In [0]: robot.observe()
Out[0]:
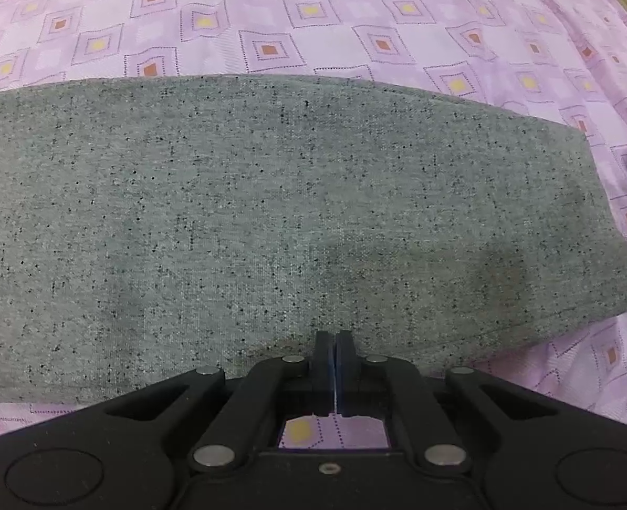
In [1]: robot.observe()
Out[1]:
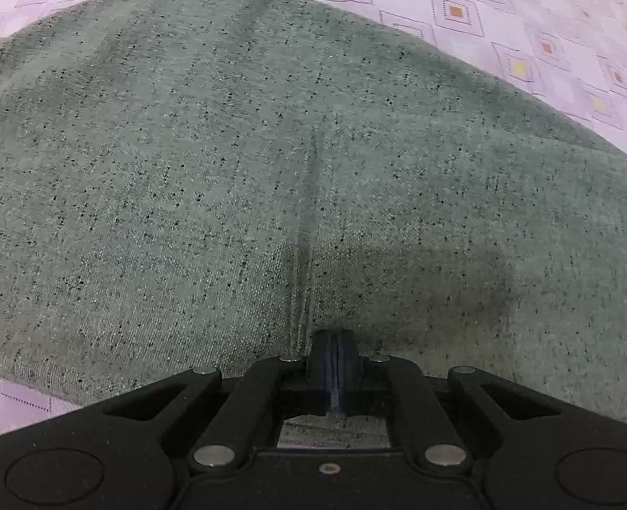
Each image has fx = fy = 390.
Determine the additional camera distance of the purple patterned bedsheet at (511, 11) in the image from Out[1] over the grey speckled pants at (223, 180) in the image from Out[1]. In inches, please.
With the grey speckled pants at (223, 180) in the image from Out[1] set to zero depth, the purple patterned bedsheet at (511, 11) in the image from Out[1] sits at 2.5in.
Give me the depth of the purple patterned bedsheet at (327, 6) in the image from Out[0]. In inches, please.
Relative to the camera, the purple patterned bedsheet at (327, 6) in the image from Out[0] sits at a depth of 10.4in.
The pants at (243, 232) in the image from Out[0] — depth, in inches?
By my estimate, the pants at (243, 232) in the image from Out[0] is 5.8in from the camera.
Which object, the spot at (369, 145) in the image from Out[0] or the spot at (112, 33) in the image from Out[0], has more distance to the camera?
Between the spot at (369, 145) in the image from Out[0] and the spot at (112, 33) in the image from Out[0], the greater distance from the camera belongs to the spot at (112, 33) in the image from Out[0].
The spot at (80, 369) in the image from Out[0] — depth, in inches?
The depth at the spot at (80, 369) in the image from Out[0] is 5.0in.
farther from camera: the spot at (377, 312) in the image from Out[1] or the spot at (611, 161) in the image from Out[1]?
Depth comparison of the spot at (377, 312) in the image from Out[1] and the spot at (611, 161) in the image from Out[1]: the farther is the spot at (611, 161) in the image from Out[1].
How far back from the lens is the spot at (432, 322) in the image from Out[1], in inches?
The distance from the camera to the spot at (432, 322) in the image from Out[1] comes out to 5.0in.
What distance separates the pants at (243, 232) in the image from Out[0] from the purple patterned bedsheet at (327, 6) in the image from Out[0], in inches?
The Euclidean distance from the pants at (243, 232) in the image from Out[0] to the purple patterned bedsheet at (327, 6) in the image from Out[0] measures 8.7in.
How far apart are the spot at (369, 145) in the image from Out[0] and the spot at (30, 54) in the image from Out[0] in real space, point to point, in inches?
The distance of the spot at (369, 145) in the image from Out[0] from the spot at (30, 54) in the image from Out[0] is about 10.1in.
